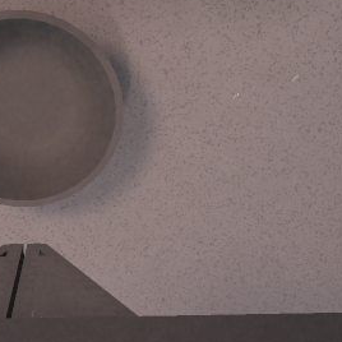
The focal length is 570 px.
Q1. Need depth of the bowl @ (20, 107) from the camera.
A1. approximately 23.8 centimeters

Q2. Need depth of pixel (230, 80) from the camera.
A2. approximately 25.5 centimeters

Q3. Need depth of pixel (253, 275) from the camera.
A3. approximately 29.8 centimeters

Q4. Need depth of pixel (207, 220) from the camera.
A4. approximately 28.1 centimeters

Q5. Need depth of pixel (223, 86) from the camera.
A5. approximately 25.5 centimeters

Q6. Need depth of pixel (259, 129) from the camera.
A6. approximately 26.6 centimeters

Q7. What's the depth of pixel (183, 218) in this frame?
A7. approximately 27.8 centimeters

